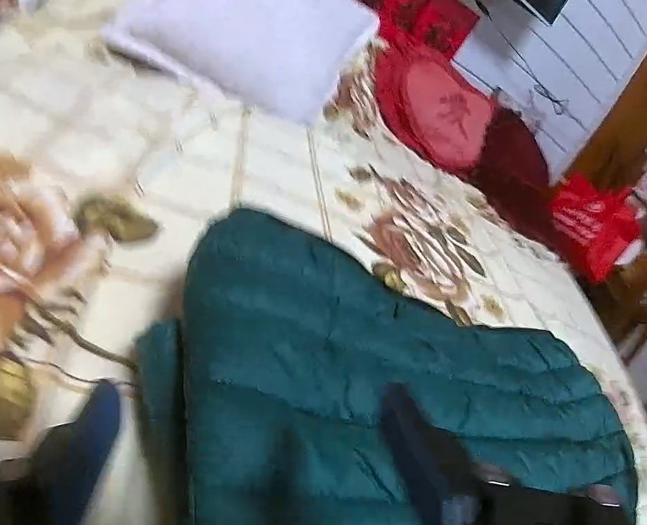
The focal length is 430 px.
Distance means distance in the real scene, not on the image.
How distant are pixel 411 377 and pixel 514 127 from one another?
1226 millimetres

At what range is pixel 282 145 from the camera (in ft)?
1.871

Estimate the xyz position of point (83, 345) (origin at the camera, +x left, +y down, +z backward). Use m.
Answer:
(0.141, 0.049, -0.220)

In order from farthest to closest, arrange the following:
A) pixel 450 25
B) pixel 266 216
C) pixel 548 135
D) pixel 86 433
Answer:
pixel 548 135, pixel 450 25, pixel 266 216, pixel 86 433

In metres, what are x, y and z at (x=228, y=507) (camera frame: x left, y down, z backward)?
(0.031, 0.087, -0.130)

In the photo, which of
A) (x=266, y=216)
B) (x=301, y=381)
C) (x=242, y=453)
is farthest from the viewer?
(x=266, y=216)

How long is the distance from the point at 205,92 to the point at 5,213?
397 mm

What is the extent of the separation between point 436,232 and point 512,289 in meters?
0.171

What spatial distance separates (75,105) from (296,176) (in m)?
0.278

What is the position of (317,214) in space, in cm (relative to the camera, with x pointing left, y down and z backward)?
(0.6, -5.5, -48.2)

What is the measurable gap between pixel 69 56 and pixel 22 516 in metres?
0.609

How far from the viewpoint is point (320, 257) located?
0.262 metres

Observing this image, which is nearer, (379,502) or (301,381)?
(379,502)

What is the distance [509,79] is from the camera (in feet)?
3.770

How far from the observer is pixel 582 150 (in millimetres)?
1335

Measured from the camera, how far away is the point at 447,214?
0.736 meters

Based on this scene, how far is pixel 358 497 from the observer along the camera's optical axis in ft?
0.514

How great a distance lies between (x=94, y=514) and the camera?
15.8cm

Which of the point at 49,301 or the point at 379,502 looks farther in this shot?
the point at 49,301

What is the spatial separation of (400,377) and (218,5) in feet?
2.061

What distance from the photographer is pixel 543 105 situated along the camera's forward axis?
1.212 m

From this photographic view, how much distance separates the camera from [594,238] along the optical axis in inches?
48.42

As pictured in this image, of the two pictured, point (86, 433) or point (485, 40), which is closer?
point (86, 433)
